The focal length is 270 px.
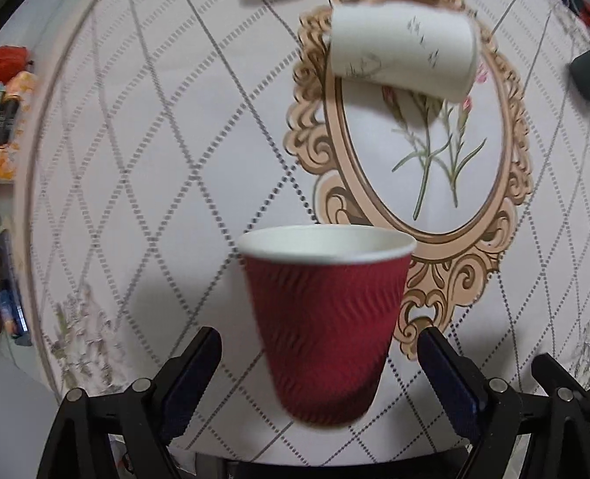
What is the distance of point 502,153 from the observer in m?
0.146

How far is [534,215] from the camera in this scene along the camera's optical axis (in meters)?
0.147

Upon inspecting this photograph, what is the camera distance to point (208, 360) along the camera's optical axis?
95 mm

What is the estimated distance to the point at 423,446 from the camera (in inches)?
6.16

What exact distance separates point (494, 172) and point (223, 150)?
0.180 metres

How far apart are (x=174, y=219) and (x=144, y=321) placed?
0.073 meters

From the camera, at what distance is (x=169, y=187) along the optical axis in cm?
15.3

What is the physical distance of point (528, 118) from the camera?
0.469ft

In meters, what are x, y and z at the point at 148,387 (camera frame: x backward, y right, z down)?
(-0.066, -0.047, 0.045)

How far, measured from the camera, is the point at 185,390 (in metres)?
0.074

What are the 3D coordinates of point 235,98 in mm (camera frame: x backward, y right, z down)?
(-150, -39, -88)

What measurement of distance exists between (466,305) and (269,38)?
228 mm

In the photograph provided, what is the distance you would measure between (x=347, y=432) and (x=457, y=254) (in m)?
0.149

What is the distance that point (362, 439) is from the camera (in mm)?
157
